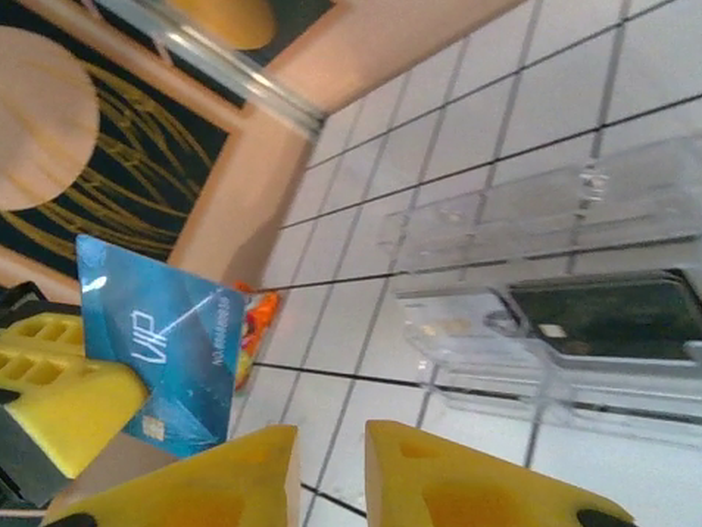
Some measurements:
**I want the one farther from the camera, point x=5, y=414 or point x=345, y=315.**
Point x=345, y=315

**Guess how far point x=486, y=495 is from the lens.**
7.2 centimeters

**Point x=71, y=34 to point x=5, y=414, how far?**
75.8 centimeters

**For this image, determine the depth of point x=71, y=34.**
77.7 centimeters

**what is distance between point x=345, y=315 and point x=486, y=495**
50.9 centimeters

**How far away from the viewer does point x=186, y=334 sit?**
17.0 centimeters

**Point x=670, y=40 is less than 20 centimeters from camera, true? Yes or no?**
No

